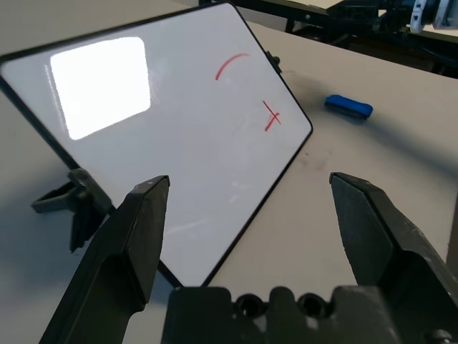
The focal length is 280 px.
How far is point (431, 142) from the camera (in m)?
0.412
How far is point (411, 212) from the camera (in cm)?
30.3
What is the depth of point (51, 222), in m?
0.247
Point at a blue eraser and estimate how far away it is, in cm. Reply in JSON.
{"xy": [347, 107], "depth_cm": 44.0}
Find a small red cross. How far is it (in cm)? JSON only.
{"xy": [275, 115], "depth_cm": 35.7}
